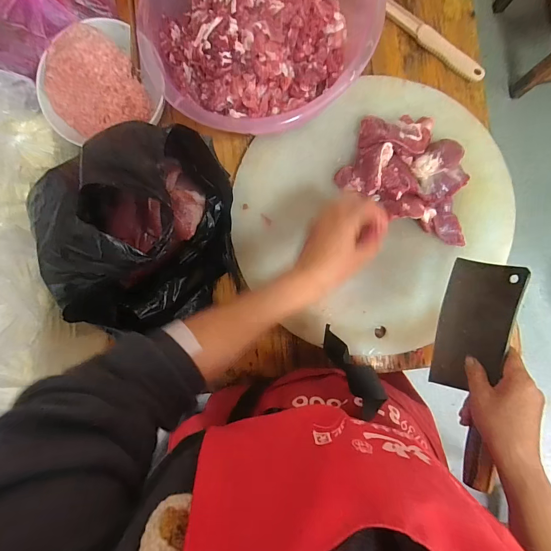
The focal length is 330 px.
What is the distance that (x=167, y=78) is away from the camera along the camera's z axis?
0.449 metres

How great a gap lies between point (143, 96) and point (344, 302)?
42.8 cm

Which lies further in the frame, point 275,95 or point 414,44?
point 414,44

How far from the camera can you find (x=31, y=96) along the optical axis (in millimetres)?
471

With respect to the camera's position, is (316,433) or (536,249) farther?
(536,249)

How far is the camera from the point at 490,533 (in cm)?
13.9

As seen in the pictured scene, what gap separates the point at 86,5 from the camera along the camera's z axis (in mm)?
483

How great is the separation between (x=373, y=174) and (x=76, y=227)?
0.367 m

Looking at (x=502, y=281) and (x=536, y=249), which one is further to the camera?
(x=536, y=249)

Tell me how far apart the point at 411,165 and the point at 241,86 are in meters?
0.265

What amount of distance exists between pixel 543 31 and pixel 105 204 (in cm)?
158.8

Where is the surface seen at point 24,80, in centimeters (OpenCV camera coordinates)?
(-34.7, -27.0, 46.2)

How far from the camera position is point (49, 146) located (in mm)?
480

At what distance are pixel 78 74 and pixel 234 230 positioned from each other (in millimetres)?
291

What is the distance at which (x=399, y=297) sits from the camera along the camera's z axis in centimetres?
50.6

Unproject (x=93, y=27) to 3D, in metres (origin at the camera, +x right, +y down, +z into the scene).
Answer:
(-0.245, -0.334, 0.450)

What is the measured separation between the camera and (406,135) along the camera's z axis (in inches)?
18.63

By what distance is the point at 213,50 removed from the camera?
1.391 feet

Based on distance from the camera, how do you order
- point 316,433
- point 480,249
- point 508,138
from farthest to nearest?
point 508,138, point 480,249, point 316,433

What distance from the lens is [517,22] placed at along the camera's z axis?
1.246 metres

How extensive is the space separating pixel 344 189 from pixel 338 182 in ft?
0.066

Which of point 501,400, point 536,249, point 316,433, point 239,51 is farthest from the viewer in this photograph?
point 536,249

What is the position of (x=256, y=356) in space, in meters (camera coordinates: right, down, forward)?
(-0.030, 0.128, 0.530)
